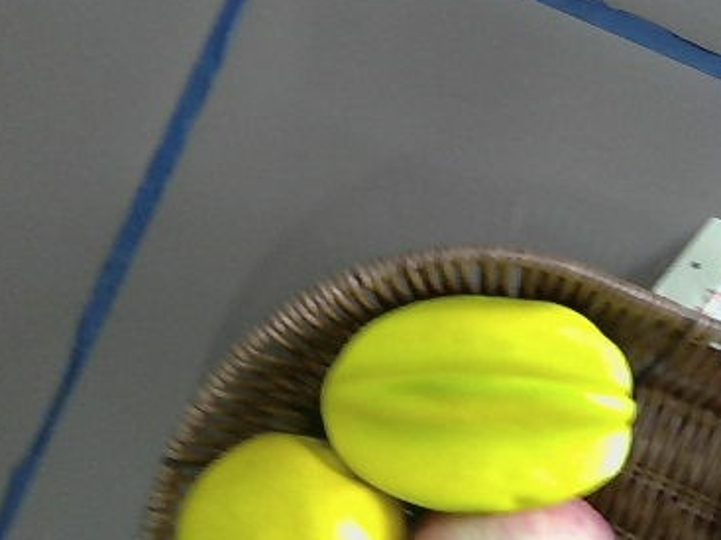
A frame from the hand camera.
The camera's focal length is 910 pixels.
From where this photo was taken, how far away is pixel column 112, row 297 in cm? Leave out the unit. 37.3
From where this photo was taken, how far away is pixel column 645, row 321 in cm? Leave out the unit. 30.9
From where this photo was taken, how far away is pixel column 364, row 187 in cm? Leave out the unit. 35.7
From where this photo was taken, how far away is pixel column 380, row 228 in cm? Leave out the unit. 35.8
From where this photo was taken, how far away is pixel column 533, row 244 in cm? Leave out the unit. 35.2
